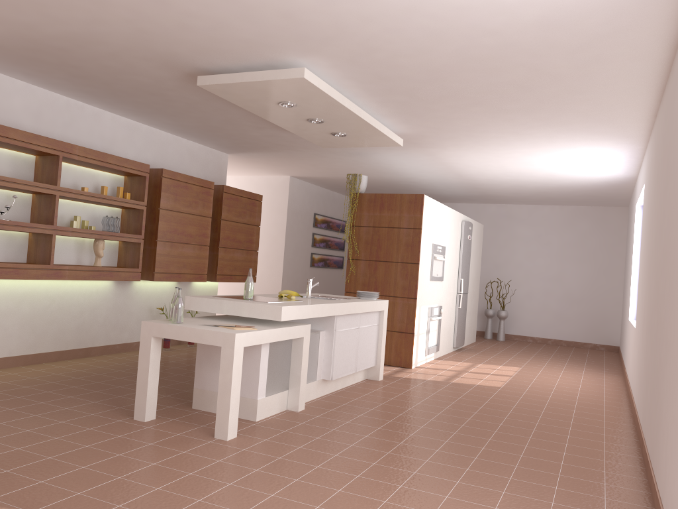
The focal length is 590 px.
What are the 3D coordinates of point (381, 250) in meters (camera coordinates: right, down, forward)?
(0.50, -0.04, 6.91)

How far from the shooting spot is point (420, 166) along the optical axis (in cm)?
772

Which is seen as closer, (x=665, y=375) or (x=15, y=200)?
(x=665, y=375)

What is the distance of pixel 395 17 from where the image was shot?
10.7 ft

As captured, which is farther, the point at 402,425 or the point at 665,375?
the point at 402,425

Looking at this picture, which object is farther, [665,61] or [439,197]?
[439,197]

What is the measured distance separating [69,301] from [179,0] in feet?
11.5

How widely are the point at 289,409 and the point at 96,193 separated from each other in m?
3.05

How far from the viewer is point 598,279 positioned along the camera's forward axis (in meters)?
10.2

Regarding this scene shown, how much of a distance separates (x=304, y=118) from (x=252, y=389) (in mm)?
2391

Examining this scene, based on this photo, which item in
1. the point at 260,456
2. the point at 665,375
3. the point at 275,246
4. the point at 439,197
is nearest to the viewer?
the point at 665,375

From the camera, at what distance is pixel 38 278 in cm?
493

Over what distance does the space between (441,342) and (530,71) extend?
4637 mm

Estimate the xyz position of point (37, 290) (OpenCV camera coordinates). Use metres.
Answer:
(-2.75, 0.33, 5.35)

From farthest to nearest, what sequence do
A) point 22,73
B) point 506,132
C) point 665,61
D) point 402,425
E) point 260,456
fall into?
1. point 506,132
2. point 22,73
3. point 402,425
4. point 665,61
5. point 260,456

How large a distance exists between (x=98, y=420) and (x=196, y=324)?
854mm

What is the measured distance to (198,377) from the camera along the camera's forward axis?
422cm

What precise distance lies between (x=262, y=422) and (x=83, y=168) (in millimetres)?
3227

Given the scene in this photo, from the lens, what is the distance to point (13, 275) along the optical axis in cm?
472

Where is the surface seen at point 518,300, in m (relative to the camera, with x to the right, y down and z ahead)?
(3.30, 0.84, 10.78)

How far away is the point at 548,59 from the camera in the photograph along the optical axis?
371 cm

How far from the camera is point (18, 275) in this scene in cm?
477

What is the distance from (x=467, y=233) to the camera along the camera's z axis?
8.68 m
